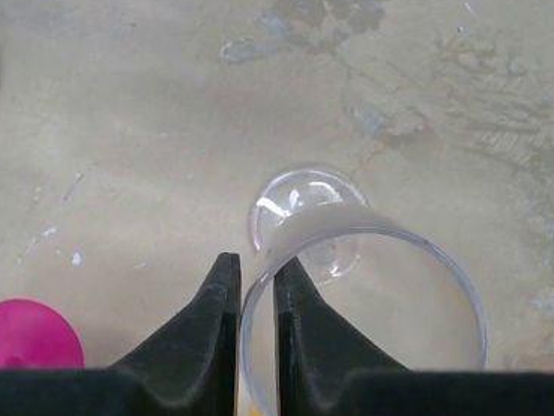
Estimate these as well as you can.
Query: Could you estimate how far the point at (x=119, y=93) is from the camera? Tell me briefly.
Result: Depth: 33.0 cm.
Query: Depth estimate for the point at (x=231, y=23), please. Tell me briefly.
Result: It's roughly 32.7 cm from the lens.
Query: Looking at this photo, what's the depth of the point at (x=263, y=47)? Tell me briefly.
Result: 32.8 cm, roughly.
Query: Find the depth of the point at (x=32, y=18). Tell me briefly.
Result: I'd say 32.7 cm.
